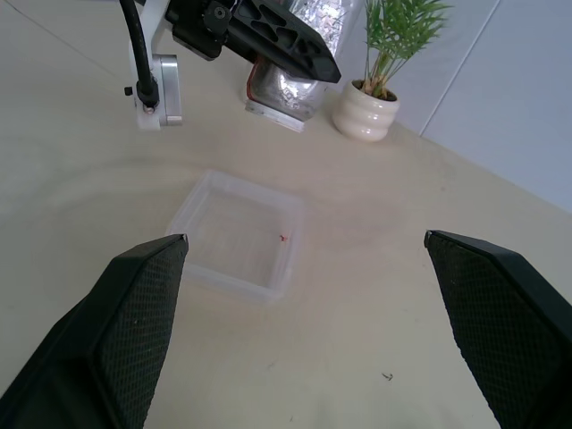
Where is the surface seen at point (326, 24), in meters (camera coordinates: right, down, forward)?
(0.028, -0.119, 0.226)

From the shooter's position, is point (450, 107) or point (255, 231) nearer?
point (255, 231)

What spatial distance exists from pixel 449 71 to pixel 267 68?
561 millimetres

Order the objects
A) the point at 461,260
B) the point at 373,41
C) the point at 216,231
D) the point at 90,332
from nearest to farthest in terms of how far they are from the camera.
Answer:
the point at 90,332, the point at 461,260, the point at 216,231, the point at 373,41

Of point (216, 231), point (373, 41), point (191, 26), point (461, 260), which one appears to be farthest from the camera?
point (373, 41)

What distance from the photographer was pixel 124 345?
0.063 metres

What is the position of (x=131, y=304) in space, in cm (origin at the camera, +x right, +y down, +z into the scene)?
(-2.9, 1.8, 6.6)

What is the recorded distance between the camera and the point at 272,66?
208 mm

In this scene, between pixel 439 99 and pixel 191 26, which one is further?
pixel 439 99

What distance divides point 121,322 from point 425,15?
1.899 ft

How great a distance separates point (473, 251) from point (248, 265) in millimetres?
254

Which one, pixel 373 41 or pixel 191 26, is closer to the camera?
pixel 191 26

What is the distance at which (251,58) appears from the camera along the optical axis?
0.689 ft

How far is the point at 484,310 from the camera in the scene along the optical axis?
0.074 metres

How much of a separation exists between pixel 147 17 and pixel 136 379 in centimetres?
17.8

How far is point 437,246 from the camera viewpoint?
0.318 ft

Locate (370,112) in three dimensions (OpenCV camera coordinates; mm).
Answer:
(141, -158, 570)

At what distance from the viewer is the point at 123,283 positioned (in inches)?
2.66

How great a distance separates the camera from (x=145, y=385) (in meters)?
0.071

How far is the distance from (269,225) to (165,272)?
28.2cm

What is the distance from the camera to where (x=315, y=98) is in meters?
0.223

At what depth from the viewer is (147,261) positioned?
0.246ft

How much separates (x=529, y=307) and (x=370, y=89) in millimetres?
583
